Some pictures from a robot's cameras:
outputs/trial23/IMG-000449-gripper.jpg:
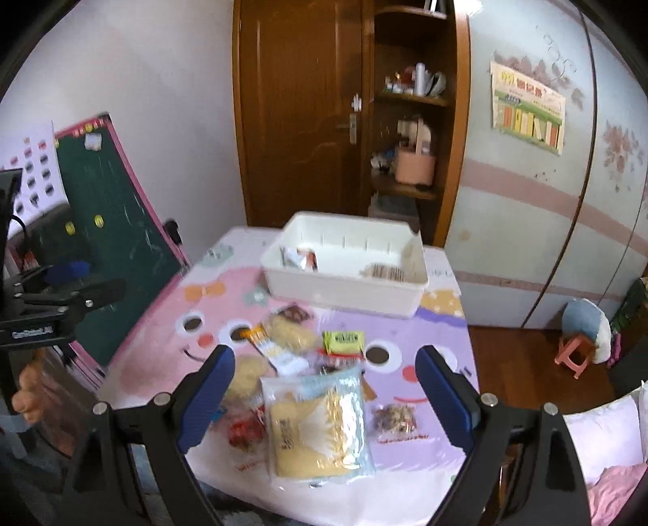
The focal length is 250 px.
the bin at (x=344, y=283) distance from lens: 42.8 cm.
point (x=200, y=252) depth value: 133.4 cm.
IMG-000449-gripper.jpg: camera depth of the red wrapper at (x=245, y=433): 25.3 cm.
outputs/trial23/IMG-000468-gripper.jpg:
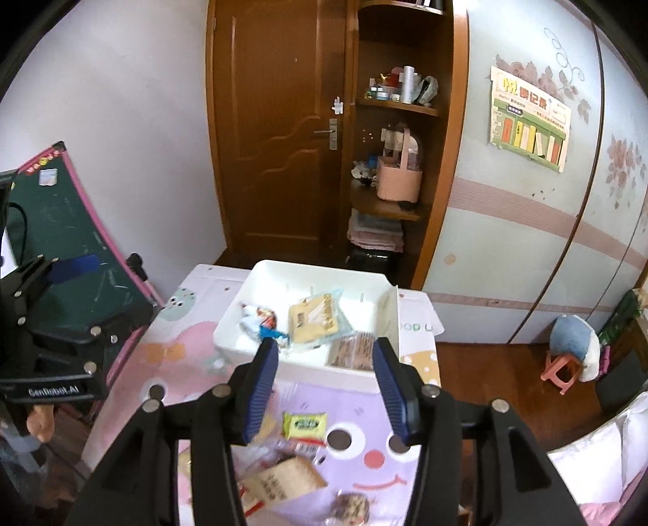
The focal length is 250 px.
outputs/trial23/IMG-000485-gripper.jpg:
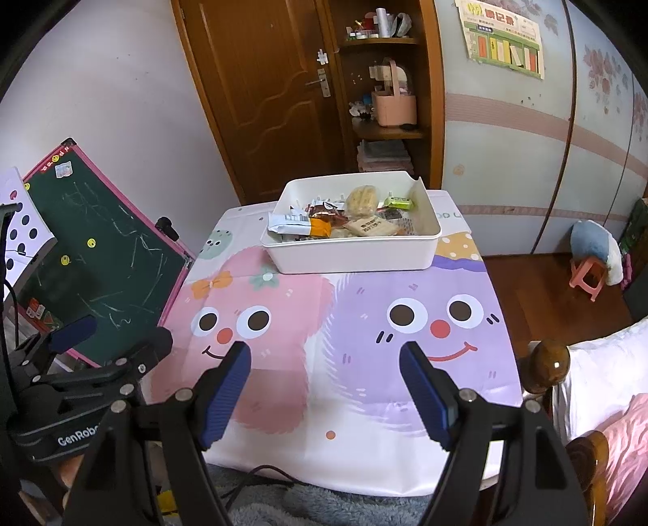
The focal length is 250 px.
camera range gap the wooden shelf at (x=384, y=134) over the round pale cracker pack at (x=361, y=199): 39.0 cm.
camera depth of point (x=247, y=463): 26.0 cm.
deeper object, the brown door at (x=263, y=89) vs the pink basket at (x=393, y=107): The brown door.
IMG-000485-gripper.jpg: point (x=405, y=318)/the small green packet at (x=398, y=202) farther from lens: The small green packet at (x=398, y=202).
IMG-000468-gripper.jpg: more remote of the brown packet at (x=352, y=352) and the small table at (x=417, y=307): The small table.
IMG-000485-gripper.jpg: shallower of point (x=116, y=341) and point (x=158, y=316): Point (x=116, y=341).
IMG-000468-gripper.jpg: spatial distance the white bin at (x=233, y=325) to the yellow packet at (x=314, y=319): 16.1 cm.
